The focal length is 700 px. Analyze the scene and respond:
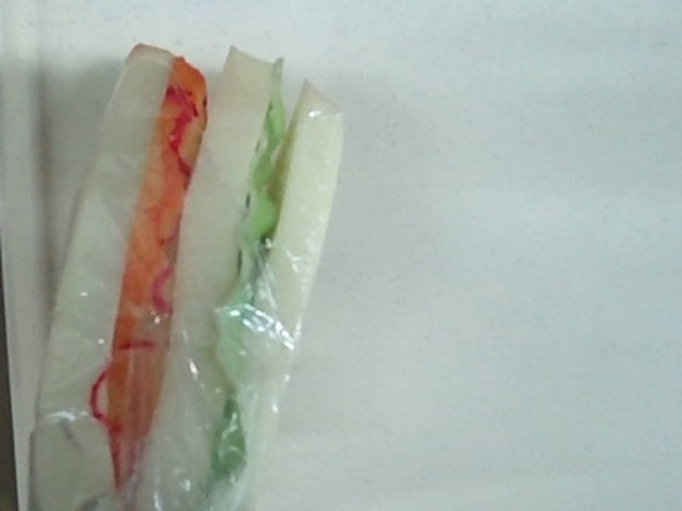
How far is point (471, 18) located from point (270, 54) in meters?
0.058

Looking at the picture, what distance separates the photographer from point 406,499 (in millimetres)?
248

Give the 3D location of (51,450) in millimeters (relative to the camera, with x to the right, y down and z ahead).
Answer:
(-49, 33, 112)

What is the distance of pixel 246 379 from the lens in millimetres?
131

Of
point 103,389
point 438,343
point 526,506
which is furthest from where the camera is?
point 526,506

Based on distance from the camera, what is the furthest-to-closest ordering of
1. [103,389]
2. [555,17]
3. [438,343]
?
1. [438,343]
2. [555,17]
3. [103,389]

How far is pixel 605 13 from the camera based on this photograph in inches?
8.27

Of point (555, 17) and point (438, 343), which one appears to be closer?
point (555, 17)

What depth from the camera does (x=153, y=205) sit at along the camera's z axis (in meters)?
0.136

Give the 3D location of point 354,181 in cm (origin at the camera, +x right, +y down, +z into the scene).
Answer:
(0.4, -2.2, 20.9)

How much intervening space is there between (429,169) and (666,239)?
8.4cm

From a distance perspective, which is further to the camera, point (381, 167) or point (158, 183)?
point (381, 167)

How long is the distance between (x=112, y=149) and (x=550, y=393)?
173 mm

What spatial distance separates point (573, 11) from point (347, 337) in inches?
4.60

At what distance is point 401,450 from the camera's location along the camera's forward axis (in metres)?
0.242

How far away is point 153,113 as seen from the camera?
0.478 feet

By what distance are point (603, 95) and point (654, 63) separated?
17 millimetres

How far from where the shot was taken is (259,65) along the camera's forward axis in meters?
0.162

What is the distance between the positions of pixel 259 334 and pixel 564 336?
138mm

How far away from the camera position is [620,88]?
0.218 metres

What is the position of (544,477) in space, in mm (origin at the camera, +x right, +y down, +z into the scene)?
(71, 79, 257)

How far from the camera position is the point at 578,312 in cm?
23.9

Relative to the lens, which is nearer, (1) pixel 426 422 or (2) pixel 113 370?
(2) pixel 113 370
